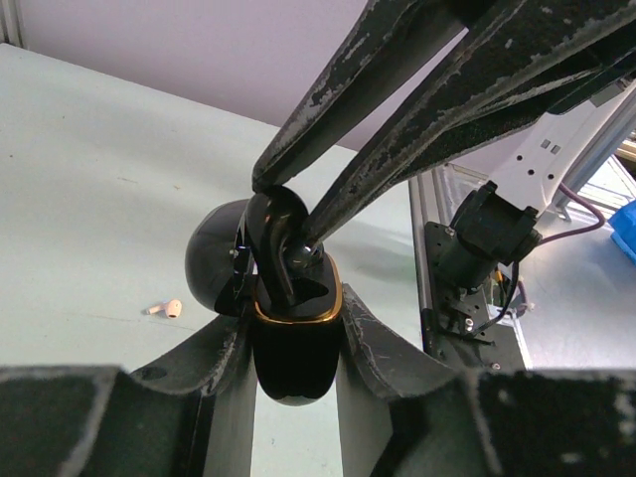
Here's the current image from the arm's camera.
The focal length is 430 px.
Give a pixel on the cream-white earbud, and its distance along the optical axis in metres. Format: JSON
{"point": [169, 309], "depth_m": 0.41}

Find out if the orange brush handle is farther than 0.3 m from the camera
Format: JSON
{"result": null}

